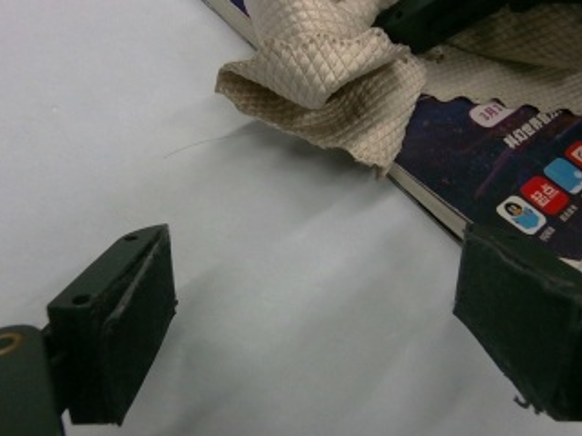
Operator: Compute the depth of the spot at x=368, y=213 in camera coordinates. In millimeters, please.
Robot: 134 mm
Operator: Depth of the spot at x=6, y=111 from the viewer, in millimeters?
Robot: 141 mm
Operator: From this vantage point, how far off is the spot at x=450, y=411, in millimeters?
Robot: 103 mm
